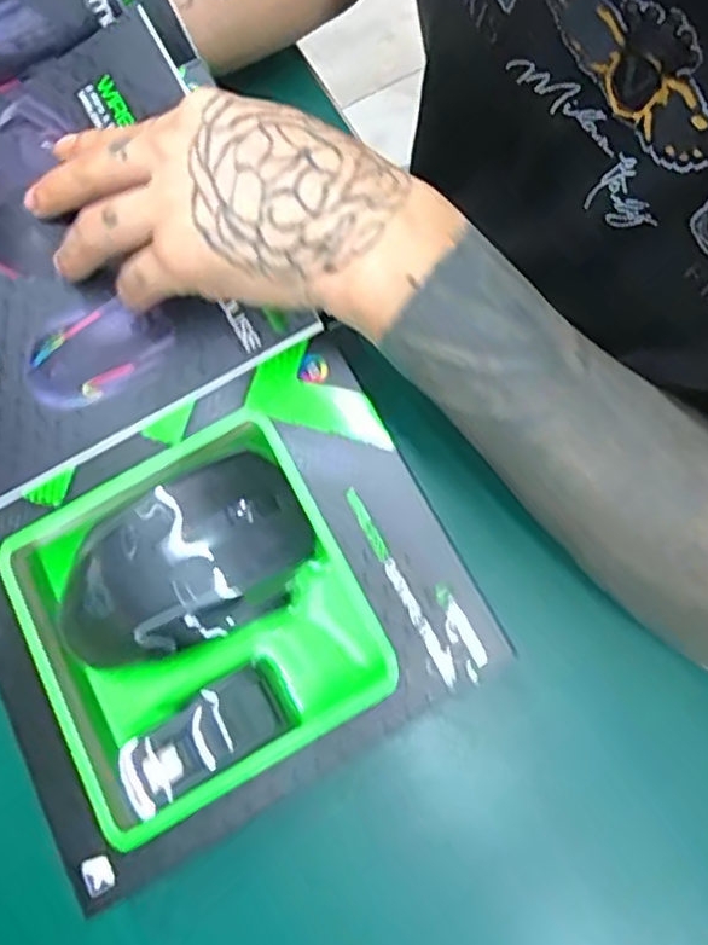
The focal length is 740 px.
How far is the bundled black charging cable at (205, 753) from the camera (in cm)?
29.7
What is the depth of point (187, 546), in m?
0.299
